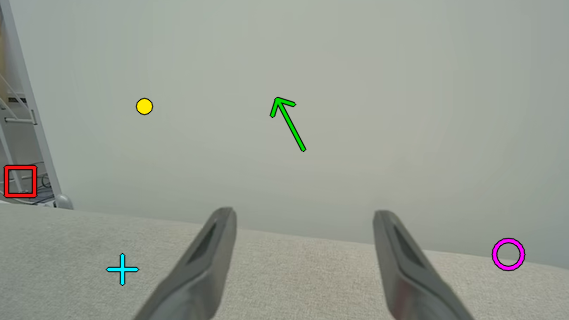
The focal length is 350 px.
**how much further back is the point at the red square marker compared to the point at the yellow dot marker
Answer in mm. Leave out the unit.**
737

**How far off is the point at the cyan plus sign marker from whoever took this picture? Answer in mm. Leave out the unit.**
401

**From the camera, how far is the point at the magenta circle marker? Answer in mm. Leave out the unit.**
638

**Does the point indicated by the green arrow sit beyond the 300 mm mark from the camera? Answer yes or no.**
Yes

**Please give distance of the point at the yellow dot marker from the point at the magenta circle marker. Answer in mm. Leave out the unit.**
780

